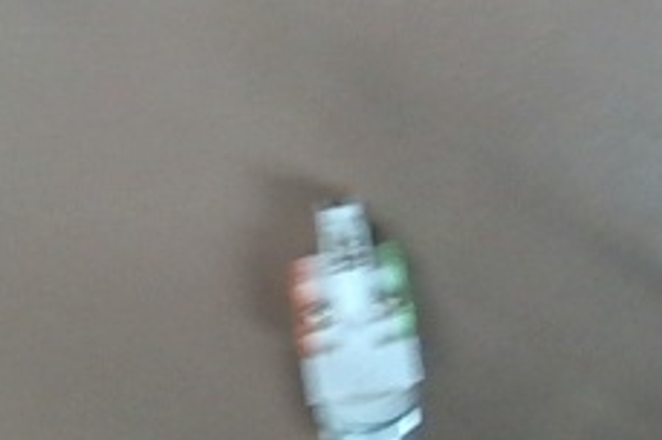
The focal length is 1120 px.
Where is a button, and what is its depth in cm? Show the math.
Pixel: (359, 345)
Opposite edges: (299, 348), (420, 334)
Size in pixels = √((420 − 299)² + (348 − 334)²) = 122 px
Real size ≈ 3.5 cm
Depth = focal length × real size / size in pixels = 1120 × 3.5 / 122 = 32.1 cm
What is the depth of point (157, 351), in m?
0.358
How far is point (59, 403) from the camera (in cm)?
36.0
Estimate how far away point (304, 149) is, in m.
0.344
